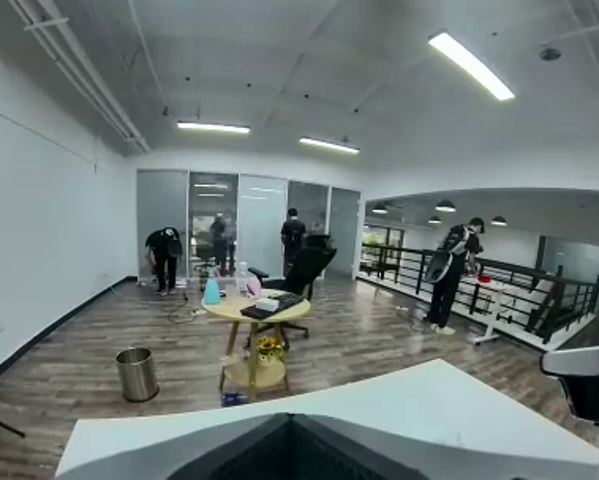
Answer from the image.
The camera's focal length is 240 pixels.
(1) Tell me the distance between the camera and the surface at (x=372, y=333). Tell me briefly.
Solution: Estimated at 2.58 meters.
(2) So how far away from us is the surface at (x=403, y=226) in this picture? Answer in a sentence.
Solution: It's 5.62 meters away.
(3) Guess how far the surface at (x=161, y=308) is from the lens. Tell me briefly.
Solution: About 2.92 meters.
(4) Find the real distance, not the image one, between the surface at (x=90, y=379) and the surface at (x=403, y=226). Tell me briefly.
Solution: About 6.15 meters, straight-line.
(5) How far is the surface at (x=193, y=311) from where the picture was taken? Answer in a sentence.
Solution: The surface at (x=193, y=311) sits about 2.90 meters away.
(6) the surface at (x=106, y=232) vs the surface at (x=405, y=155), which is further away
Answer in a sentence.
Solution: The surface at (x=405, y=155) is further.
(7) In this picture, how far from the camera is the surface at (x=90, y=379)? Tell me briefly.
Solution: Around 1.21 meters.
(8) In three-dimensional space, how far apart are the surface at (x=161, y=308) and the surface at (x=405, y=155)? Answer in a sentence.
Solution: It's about 5.23 meters.
